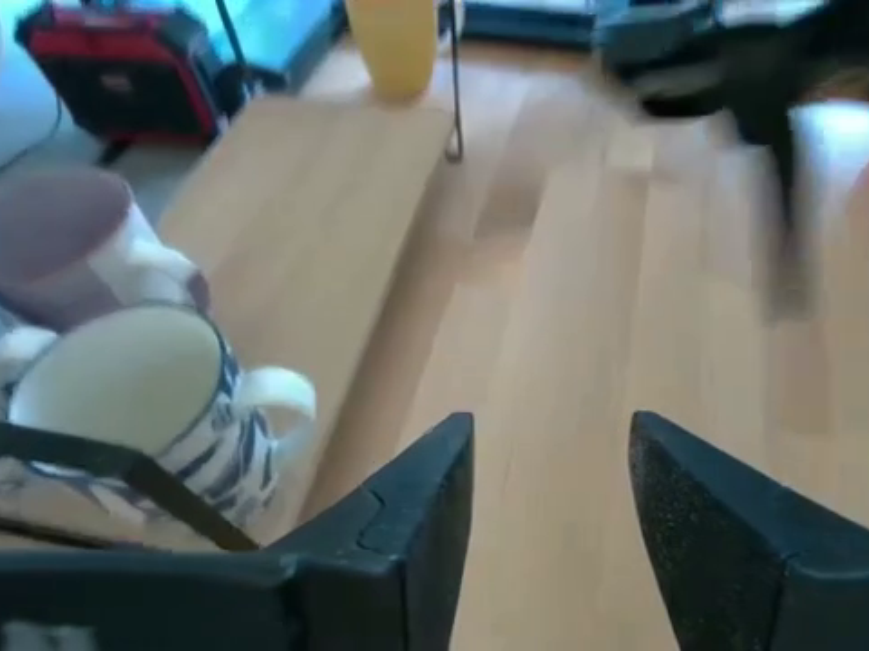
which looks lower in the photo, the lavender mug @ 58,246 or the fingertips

the fingertips

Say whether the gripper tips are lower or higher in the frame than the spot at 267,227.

lower

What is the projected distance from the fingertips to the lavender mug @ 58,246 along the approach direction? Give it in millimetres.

230 millimetres

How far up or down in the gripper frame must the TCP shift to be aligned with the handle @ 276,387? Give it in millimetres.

down: 53 millimetres

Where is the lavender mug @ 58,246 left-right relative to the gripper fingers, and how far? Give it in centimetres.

left: 26.0 centimetres

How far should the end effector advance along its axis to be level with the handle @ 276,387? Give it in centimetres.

13.0 centimetres

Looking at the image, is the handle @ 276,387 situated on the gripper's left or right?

left

